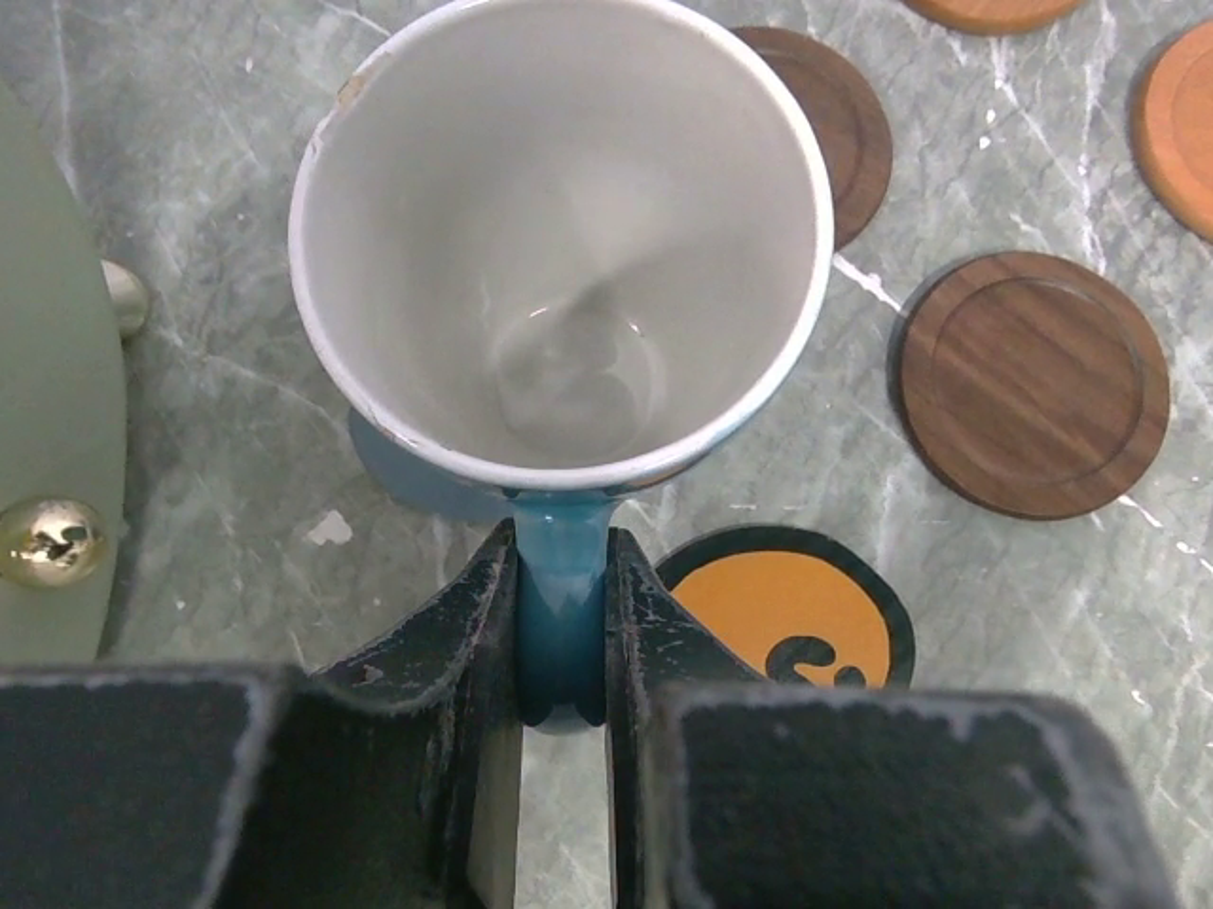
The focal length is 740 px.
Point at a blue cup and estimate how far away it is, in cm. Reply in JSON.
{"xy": [567, 228], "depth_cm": 16.0}
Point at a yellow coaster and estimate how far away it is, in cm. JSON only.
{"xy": [798, 606], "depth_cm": 23.2}
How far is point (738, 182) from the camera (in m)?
0.13
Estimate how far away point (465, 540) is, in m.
0.24
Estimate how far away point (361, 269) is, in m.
0.12
